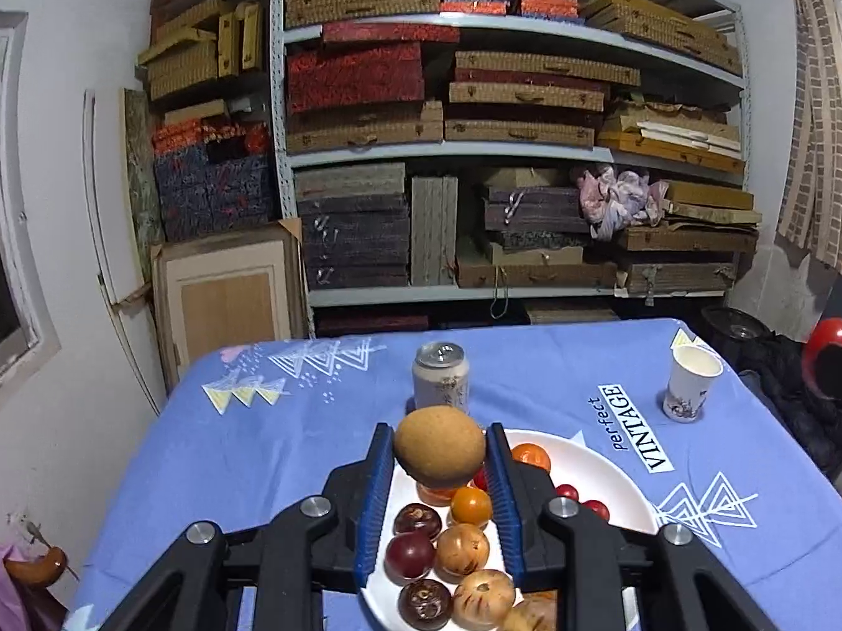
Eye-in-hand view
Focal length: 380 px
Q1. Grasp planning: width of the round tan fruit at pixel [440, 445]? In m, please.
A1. I'd say 0.030 metres.

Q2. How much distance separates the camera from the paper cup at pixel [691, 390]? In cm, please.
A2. It's 39.9 centimetres away.

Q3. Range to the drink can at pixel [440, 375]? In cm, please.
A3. Approximately 41.5 centimetres.

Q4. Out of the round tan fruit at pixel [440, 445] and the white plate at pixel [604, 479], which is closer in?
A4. The round tan fruit is closer.

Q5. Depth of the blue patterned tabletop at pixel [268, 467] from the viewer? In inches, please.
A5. The camera is 15.4 inches from the blue patterned tabletop at pixel [268, 467].

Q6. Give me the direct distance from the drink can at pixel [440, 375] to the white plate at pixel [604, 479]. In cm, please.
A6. My estimate is 20.6 centimetres.

